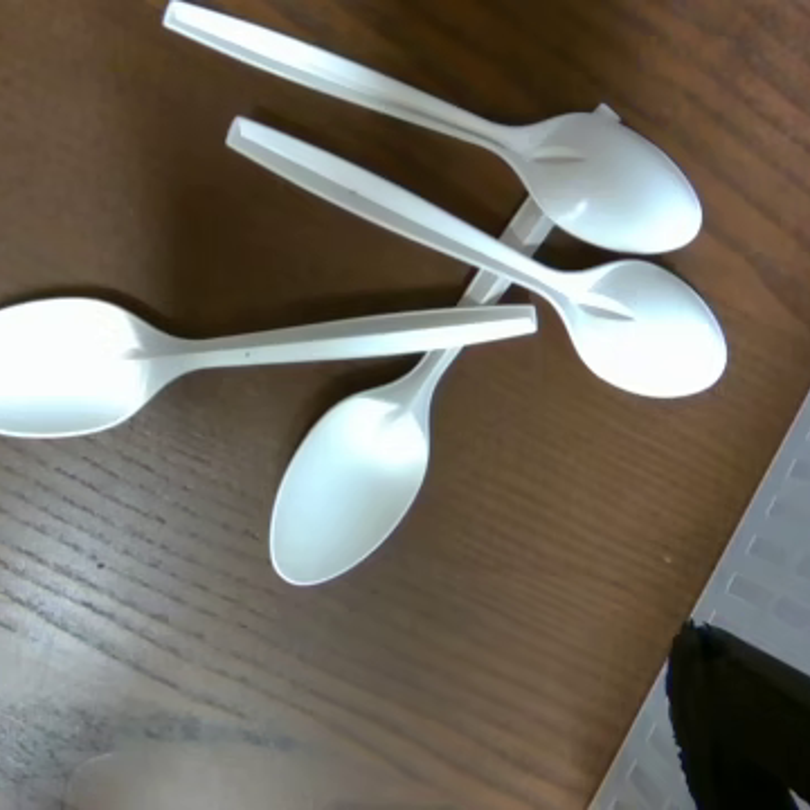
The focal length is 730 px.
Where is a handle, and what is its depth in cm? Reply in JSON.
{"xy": [406, 334], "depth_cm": 20.7}
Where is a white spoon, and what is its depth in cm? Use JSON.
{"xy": [50, 370], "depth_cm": 19.7}
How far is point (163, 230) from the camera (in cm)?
20.7
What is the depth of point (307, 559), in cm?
21.0
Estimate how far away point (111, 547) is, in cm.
21.5
